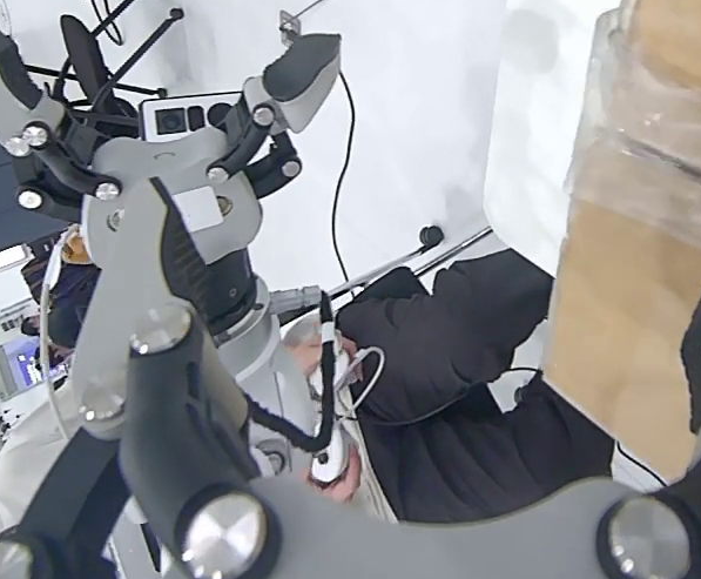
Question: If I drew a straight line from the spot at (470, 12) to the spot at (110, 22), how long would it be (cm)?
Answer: 221.3cm.

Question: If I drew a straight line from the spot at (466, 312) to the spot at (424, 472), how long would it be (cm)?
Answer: 26.3cm.

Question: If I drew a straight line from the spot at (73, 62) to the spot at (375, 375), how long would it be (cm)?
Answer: 222.0cm.

